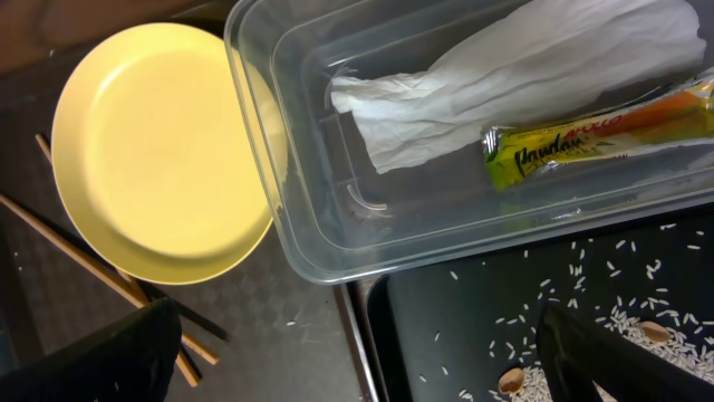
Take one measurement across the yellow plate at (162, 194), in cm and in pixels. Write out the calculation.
Actual size ~ 18.7 cm
Edges: (117, 34), (187, 283)
Apparent size = sqrt((187 - 117)**2 + (283 - 34)**2) = 259 px
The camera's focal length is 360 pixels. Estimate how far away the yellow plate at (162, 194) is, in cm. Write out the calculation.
Depth = focal length * actual size / apparent size = 360 * 18.7 / 259 = 26.0 cm
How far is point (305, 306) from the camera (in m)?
0.274
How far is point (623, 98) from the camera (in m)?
0.217
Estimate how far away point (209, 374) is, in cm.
29.4
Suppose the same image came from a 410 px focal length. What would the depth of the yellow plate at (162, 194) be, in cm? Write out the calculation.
Depth = focal length * actual size / apparent size = 410 * 18.7 / 259 = 29.6 cm
